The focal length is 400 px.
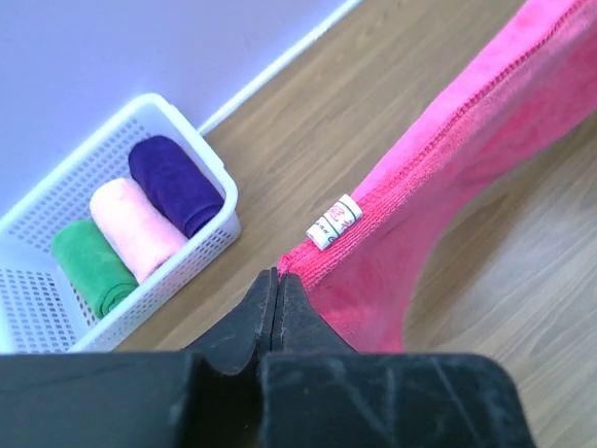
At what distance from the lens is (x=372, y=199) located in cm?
17.2

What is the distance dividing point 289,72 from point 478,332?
461 millimetres

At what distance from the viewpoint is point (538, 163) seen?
18.09 inches

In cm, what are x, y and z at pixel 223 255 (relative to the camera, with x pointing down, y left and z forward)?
(4.4, 10.1, 54.5)

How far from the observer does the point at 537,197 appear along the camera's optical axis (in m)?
0.446

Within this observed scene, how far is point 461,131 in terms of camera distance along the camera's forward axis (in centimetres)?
16.5

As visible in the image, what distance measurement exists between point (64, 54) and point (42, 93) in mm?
56

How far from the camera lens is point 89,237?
55.4 cm

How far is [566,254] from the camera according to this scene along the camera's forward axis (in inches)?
16.30

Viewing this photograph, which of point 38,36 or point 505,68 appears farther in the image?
point 38,36

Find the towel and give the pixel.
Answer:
(459, 157)

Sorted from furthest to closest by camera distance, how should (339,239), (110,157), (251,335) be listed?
(110,157), (339,239), (251,335)

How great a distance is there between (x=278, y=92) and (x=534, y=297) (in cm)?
44.8

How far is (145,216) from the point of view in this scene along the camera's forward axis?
51.5cm

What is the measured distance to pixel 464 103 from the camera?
165mm

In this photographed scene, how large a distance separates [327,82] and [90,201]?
40.1cm

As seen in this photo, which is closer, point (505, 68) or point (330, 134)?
point (505, 68)

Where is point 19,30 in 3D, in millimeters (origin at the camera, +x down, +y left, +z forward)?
(-209, 302, 435)
